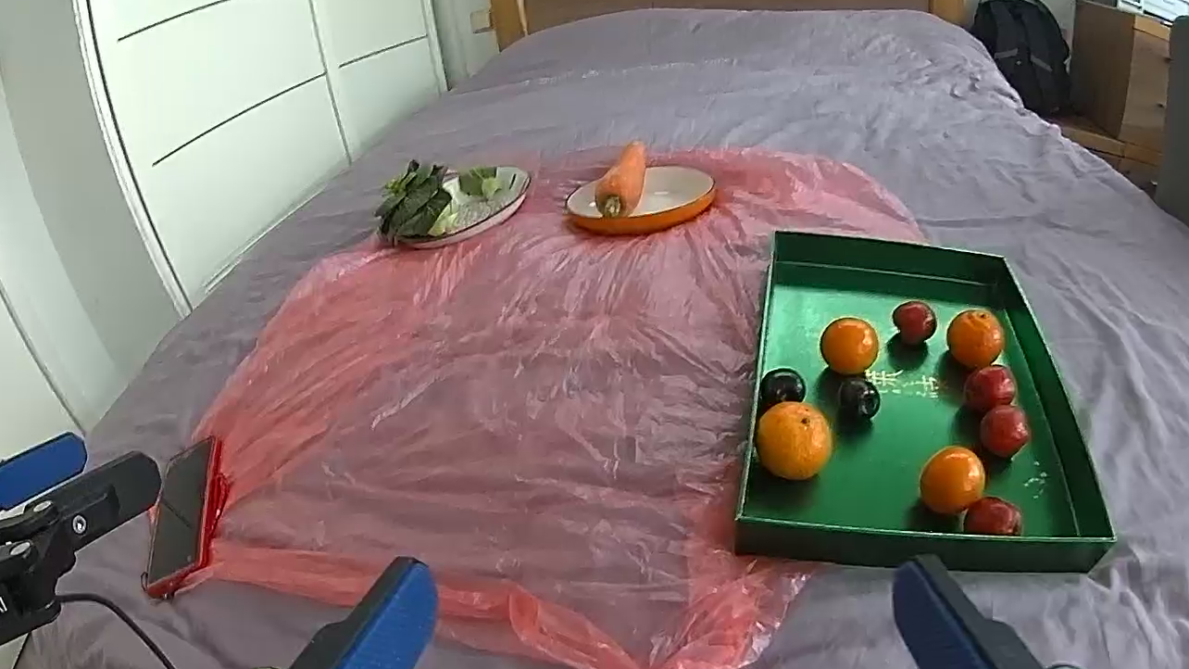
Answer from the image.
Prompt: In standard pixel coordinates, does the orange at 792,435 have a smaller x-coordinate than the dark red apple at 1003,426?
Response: Yes

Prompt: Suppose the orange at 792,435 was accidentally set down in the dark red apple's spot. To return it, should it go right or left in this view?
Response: Left

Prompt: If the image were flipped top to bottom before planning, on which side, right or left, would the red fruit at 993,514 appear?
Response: Right

